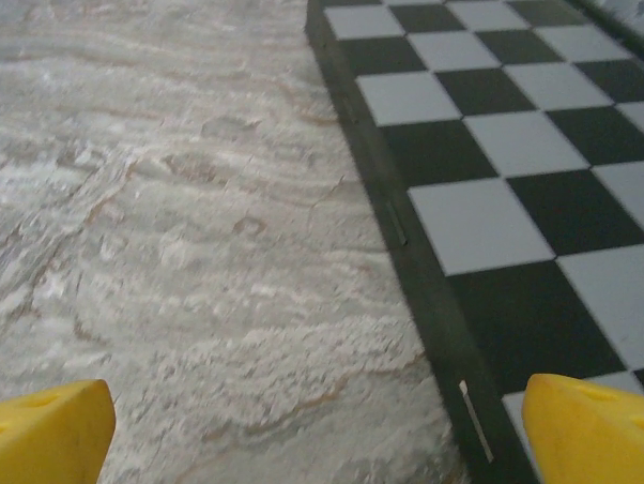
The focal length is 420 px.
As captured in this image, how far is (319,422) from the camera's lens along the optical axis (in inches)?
5.69

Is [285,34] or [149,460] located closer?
[149,460]

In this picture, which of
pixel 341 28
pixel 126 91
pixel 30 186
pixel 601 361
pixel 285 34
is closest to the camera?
pixel 601 361

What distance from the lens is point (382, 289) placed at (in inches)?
7.06

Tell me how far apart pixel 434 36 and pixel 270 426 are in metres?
0.220

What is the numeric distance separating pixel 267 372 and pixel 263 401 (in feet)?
0.035

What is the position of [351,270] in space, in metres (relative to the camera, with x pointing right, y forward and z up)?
(0.013, 0.185, -0.012)

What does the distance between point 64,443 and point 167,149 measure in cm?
18.0

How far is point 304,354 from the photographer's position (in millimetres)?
160

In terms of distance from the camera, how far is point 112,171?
0.216 metres

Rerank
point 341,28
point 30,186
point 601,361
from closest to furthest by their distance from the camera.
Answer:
1. point 601,361
2. point 30,186
3. point 341,28

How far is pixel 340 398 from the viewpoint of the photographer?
15.0 centimetres

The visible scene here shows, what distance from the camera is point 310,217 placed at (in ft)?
0.666

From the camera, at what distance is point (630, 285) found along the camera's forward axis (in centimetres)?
13.7

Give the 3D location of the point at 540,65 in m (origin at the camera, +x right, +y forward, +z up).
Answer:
(0.117, 0.223, 0.094)

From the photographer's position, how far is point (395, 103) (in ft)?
0.639

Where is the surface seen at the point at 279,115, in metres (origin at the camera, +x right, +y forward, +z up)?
(-0.026, 0.253, 0.077)

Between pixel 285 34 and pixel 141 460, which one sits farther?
pixel 285 34

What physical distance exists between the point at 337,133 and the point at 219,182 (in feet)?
0.249

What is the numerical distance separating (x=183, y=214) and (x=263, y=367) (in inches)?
3.43

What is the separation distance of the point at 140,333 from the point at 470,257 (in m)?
0.126

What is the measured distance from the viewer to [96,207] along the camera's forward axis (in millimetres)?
200

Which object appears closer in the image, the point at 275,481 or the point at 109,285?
the point at 275,481
